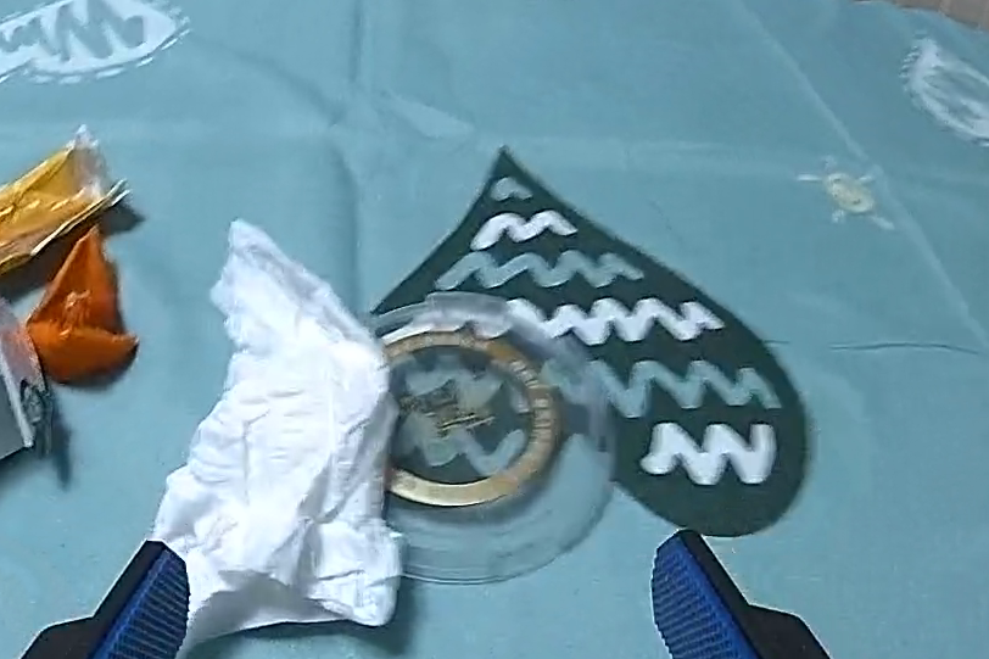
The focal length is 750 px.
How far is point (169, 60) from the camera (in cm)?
34.8
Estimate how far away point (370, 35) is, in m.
0.366
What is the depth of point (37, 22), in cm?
39.0
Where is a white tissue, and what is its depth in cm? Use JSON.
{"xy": [274, 501], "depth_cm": 16.4}
